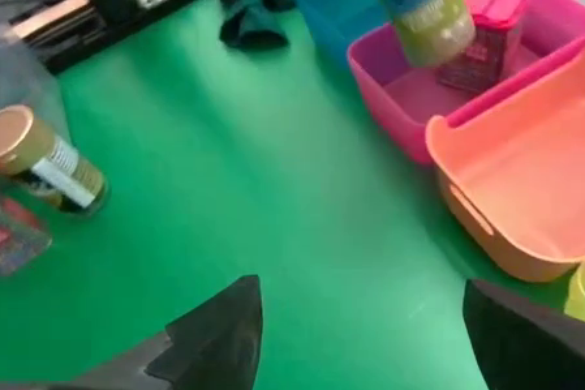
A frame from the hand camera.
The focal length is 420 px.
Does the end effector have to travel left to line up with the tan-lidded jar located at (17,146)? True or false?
True

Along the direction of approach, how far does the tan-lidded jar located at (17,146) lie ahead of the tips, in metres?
0.255

